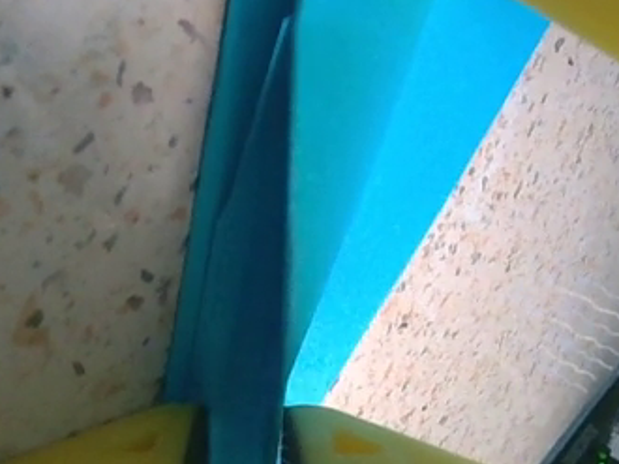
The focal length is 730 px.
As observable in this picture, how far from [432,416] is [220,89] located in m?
0.138

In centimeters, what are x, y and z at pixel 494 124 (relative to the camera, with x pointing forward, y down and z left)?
(14.3, -2.1, -3.5)

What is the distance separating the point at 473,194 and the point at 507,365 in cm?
10.4

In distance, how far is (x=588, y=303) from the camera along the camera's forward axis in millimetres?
308

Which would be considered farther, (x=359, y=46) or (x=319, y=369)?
(x=319, y=369)

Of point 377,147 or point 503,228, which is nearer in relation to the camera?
point 377,147

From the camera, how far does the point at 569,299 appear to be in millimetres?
274

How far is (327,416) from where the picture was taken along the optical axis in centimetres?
8.6

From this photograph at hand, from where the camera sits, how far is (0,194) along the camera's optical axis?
59 mm

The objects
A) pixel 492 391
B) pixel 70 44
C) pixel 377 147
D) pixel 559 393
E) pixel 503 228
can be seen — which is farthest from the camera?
pixel 559 393

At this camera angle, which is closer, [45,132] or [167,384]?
[45,132]

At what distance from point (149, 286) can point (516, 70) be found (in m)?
0.088

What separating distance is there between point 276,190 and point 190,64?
0.018m

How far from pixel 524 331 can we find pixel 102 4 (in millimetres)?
202

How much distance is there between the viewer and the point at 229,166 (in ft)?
0.265

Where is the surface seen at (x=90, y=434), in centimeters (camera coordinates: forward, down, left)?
(7.9, 2.2, 2.4)

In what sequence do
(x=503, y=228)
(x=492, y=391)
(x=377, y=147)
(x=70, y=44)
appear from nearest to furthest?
1. (x=70, y=44)
2. (x=377, y=147)
3. (x=503, y=228)
4. (x=492, y=391)

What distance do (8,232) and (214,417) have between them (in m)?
0.040

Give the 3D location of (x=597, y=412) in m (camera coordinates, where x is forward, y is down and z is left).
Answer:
(0.482, 0.111, -0.177)

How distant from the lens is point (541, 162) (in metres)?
0.177

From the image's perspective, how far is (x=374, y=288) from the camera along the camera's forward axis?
0.127 metres

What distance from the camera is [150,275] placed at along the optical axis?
0.259 ft

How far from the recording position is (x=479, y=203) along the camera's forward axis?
0.506 ft
